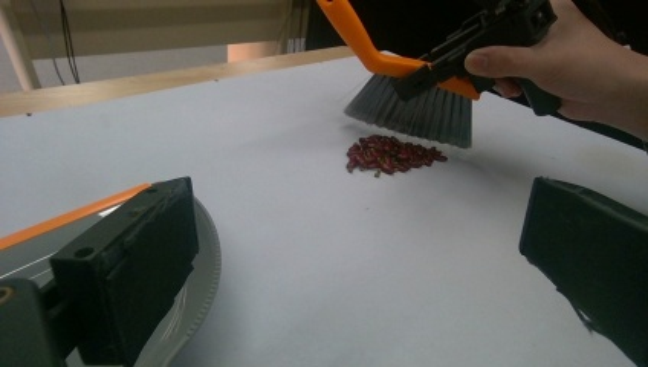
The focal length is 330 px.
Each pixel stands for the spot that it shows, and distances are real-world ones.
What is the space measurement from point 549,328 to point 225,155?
11.12 inches

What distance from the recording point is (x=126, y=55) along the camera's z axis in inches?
53.40

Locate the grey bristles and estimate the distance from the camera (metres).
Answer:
(413, 115), 0.422 metres

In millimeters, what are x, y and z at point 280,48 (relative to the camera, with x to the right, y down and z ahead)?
(-237, -737, 1802)

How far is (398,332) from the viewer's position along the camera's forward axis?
0.635 feet

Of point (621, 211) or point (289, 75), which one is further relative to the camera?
point (289, 75)

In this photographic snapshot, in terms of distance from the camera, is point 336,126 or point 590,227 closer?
point 590,227

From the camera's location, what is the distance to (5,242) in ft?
0.643

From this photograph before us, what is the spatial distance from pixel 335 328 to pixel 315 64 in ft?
1.526

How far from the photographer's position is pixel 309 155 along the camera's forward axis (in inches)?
13.02

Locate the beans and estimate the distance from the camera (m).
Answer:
[393, 153], 0.353 m

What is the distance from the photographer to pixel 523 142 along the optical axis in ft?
1.428

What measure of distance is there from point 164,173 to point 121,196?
4.3cm

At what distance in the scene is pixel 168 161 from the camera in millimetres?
289

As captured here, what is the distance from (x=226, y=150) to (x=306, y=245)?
0.444ft

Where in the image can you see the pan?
(199,268)

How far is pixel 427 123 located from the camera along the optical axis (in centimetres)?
41.4

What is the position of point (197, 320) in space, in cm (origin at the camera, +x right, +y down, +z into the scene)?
(-5.7, 6.2, 15.0)

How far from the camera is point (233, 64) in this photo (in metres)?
0.539
